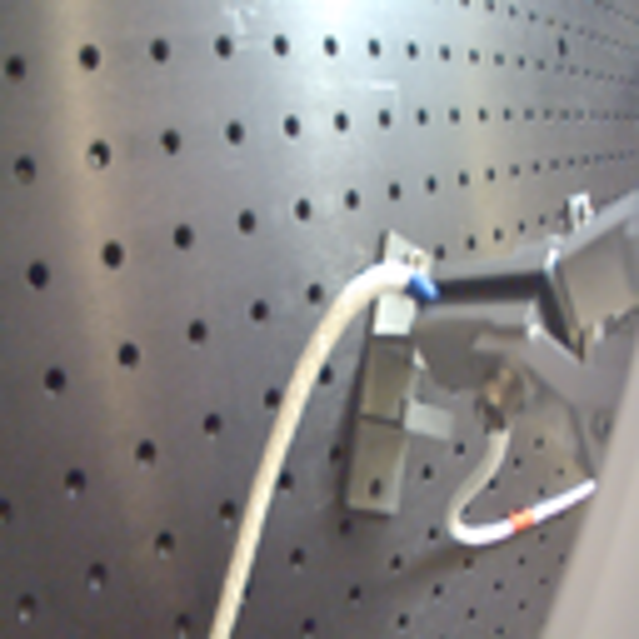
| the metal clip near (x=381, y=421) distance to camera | 20 cm |
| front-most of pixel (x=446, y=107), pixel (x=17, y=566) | pixel (x=17, y=566) |
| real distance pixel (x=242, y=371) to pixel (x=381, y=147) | 10 cm |
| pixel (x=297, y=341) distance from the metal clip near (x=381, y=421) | 4 cm |
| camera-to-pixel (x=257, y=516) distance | 15 cm |
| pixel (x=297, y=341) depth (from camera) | 20 cm |
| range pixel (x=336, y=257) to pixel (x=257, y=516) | 9 cm |
